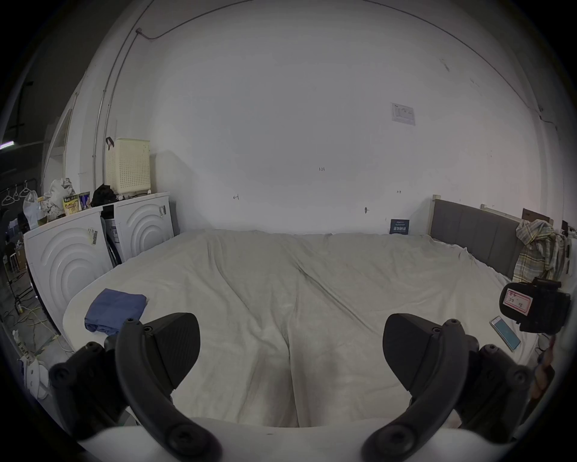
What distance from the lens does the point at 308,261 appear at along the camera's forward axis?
2.509ft

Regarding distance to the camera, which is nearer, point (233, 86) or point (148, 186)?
point (233, 86)

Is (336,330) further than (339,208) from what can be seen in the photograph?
No

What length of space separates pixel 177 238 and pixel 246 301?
0.881 m

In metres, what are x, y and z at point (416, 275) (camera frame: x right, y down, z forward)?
(0.542, 0.186, 0.579)

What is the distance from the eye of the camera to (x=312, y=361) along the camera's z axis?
30.1 centimetres

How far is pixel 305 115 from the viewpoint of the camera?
104.1 cm

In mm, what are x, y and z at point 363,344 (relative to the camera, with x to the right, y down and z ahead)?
(182, 276, 332)

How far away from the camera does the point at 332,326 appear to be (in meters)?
0.398

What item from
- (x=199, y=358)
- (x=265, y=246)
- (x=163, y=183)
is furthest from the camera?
(x=163, y=183)

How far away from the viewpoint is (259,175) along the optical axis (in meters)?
1.198

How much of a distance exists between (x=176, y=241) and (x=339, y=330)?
1.081 meters

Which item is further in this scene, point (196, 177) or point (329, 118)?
point (196, 177)

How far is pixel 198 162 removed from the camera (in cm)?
121.2

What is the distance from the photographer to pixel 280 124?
1.077 metres

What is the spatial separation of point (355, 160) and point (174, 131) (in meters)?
1.563

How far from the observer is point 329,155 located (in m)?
1.108

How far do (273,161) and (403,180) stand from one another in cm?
99.0

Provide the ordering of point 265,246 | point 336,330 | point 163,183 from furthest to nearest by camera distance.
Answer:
point 163,183 → point 265,246 → point 336,330

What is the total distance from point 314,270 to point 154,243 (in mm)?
1180

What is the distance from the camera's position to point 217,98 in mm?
1040

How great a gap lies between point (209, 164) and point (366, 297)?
1366mm

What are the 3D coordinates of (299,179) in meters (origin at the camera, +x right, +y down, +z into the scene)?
(0.073, -0.371, 1.175)
